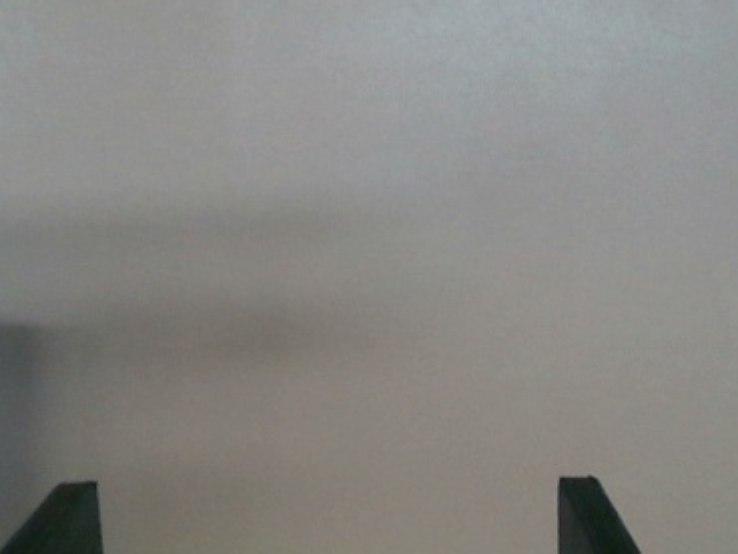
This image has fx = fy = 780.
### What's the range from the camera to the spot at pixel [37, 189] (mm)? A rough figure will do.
654 mm

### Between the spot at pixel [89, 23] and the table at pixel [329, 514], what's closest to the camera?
the spot at pixel [89, 23]

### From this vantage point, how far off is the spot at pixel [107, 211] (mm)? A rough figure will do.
656 mm

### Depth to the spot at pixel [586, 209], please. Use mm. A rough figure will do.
646 mm

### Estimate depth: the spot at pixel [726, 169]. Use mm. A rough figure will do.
635 mm

